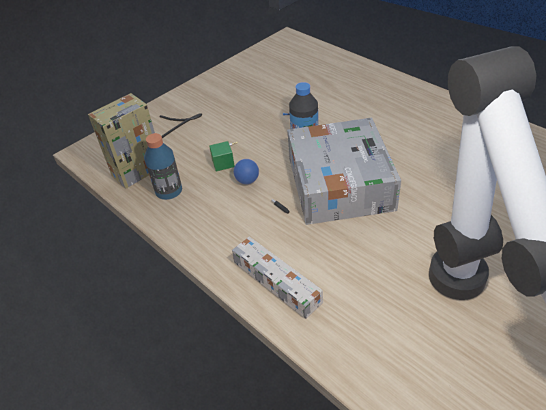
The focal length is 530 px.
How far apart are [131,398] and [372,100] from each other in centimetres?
110.5

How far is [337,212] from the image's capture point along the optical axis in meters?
1.000

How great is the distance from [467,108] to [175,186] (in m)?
0.610

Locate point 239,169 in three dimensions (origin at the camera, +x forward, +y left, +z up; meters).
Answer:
(1.071, 0.068, 0.072)

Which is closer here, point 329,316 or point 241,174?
point 329,316

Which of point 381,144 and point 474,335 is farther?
point 381,144

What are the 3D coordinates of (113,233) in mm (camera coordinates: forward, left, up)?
(2076, 624, -111)

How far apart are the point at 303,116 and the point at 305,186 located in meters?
0.205

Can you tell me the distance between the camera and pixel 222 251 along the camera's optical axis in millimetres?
981

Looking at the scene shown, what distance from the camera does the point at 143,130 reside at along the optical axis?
1.079 meters

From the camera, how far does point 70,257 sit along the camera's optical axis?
200.4 centimetres

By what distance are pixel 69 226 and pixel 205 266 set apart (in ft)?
4.437

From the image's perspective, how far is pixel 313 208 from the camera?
3.226ft

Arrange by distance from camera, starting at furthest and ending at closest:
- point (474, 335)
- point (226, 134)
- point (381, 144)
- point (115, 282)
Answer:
1. point (115, 282)
2. point (226, 134)
3. point (381, 144)
4. point (474, 335)

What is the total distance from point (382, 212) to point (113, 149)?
0.541 meters

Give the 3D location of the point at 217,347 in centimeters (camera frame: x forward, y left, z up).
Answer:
(168.7, 17.7, -45.2)

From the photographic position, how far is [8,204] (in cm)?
223.9

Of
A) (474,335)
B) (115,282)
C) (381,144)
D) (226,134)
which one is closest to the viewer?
(474,335)

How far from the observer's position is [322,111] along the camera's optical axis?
127.0 cm

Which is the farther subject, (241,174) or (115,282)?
(115,282)

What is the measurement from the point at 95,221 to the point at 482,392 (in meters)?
1.718

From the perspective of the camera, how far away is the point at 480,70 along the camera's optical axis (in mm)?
630

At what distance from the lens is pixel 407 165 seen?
1.110 meters
